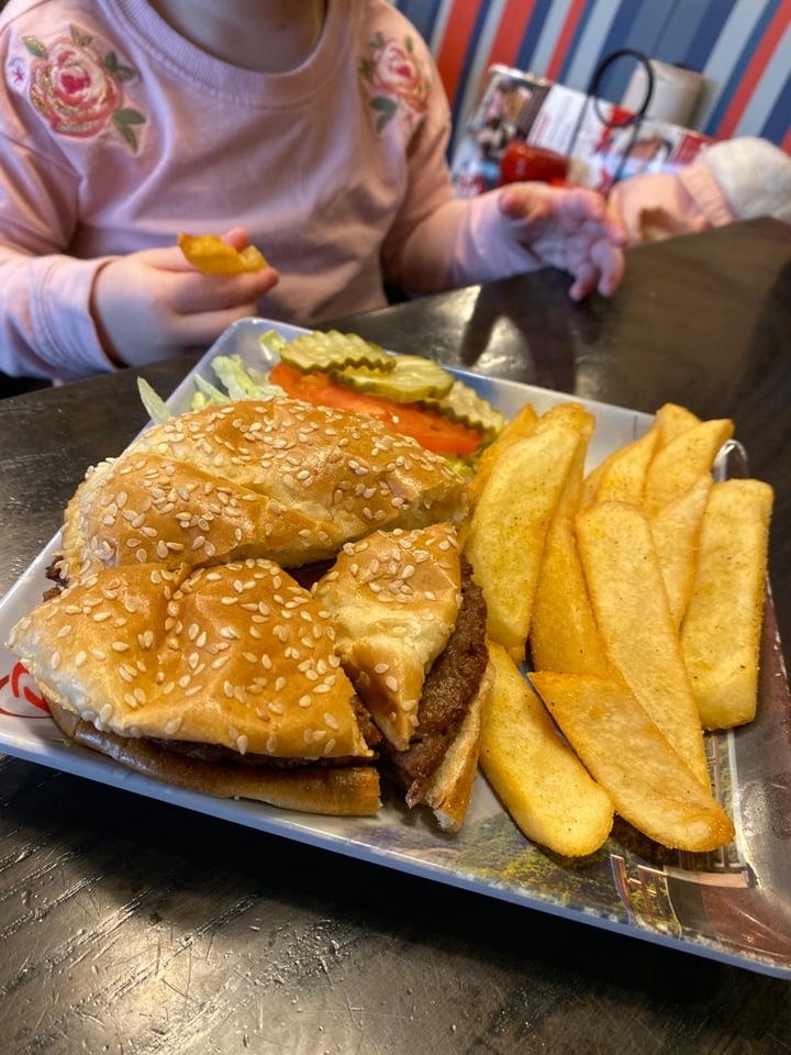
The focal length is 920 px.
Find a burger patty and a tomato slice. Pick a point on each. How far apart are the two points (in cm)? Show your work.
Burger patty: at (446, 691), depth: about 21.9 cm
Tomato slice: at (379, 409), depth: about 30.2 cm
Offset across the image: about 7.9 cm
Depth offset = 30.2 - 21.9 = 8.3 cm
Distance = sqrt(offset across the image^2 + depth offset^2) = sqrt(7.9^2 + 8.3^2) = 11.5 cm
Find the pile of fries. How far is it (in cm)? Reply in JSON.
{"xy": [616, 623], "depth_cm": 24.6}
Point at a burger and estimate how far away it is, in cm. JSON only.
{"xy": [269, 612], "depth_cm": 21.0}
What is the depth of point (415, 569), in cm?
22.9
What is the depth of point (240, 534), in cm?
22.3
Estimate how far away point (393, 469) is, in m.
0.25
